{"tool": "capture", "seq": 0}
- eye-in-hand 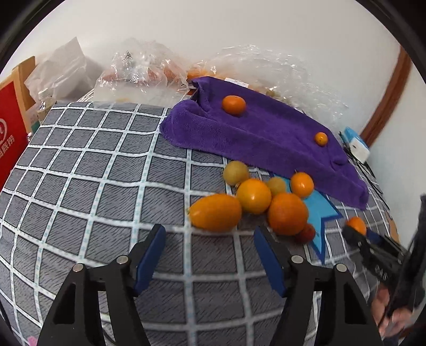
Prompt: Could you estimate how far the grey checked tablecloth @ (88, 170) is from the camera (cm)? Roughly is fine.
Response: 13

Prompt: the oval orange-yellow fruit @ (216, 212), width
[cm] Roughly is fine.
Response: 3

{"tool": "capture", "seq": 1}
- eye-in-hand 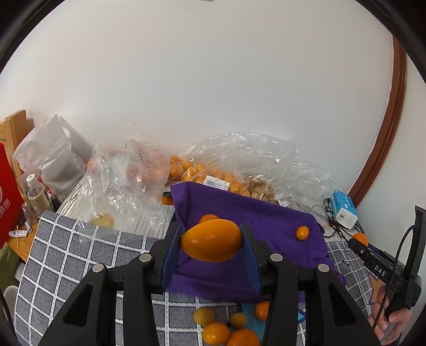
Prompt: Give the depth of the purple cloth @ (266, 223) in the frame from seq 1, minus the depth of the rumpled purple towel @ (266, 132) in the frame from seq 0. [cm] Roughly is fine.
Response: 9

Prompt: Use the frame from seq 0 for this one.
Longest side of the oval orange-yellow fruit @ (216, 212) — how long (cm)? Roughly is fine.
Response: 4

